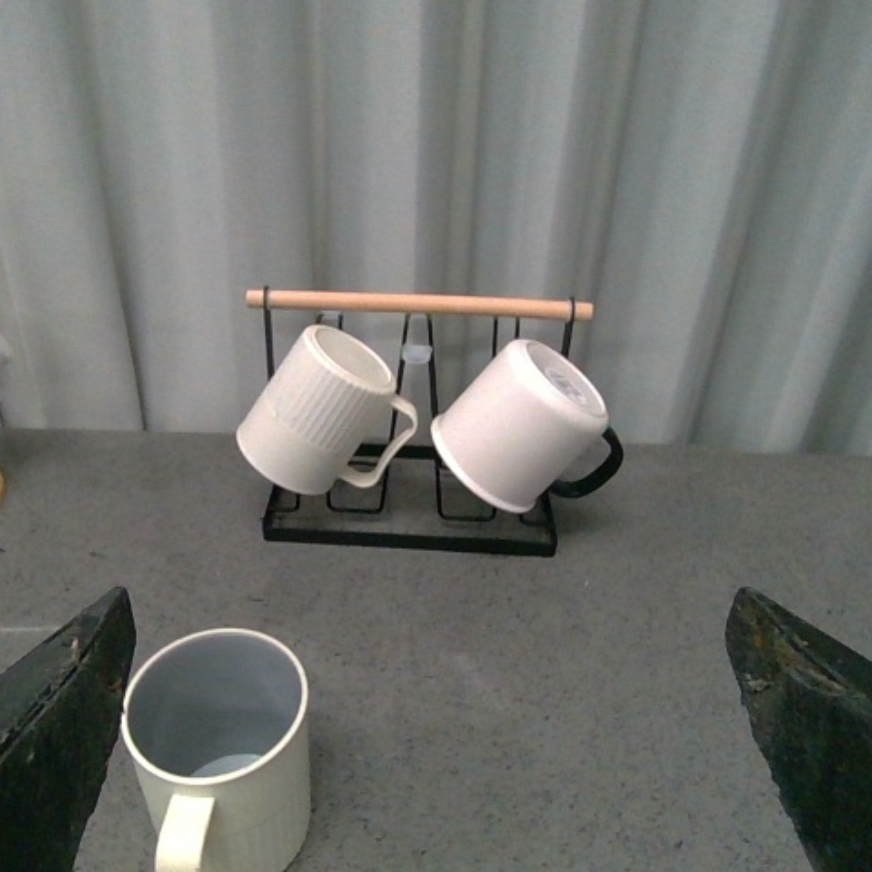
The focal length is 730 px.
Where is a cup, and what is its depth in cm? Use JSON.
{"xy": [217, 707], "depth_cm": 37.6}
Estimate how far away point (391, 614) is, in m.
0.49
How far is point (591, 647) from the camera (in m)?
0.47
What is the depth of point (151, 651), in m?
0.47
